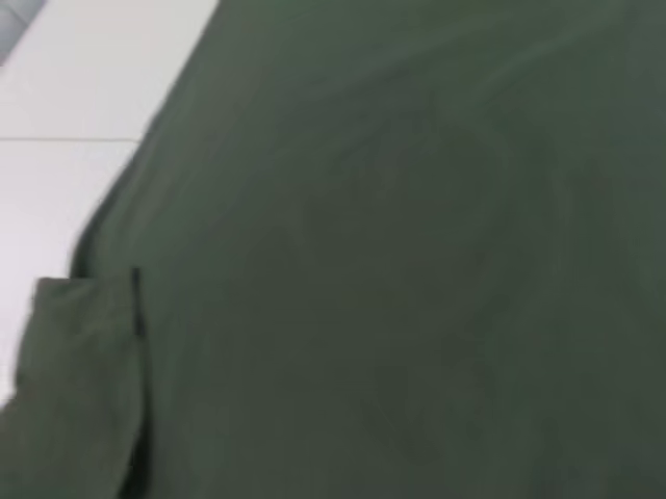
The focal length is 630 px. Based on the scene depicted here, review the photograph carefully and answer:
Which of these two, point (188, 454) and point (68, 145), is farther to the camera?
point (68, 145)

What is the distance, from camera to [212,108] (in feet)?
1.784

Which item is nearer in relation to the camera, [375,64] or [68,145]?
[375,64]

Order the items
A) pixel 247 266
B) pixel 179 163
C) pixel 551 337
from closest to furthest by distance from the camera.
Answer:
pixel 551 337 → pixel 247 266 → pixel 179 163

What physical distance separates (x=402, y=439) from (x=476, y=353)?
0.185 feet

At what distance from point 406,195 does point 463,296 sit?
0.282ft

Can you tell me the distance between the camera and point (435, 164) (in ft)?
1.313

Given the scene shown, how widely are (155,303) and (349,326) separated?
0.521 ft

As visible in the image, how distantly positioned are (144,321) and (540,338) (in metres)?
0.268

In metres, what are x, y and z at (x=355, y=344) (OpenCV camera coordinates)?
(0.009, 0.053, 0.355)

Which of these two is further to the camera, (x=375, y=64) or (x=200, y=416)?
(x=375, y=64)

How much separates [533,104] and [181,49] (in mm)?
381

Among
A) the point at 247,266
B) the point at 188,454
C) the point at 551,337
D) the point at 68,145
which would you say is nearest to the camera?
the point at 551,337

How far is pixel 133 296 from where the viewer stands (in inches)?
18.08

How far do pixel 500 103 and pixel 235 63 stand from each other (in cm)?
26.4

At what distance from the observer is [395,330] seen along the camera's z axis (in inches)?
13.73

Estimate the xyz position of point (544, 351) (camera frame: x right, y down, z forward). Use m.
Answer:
(0.099, 0.049, 0.305)

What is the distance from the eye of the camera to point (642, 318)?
294 millimetres

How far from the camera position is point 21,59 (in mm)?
783

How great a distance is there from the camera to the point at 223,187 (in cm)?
48.3

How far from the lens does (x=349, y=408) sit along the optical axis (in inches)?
13.20

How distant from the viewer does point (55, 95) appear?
693 millimetres

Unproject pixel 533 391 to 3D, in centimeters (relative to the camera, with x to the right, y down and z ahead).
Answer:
(9.1, 6.6, 29.8)
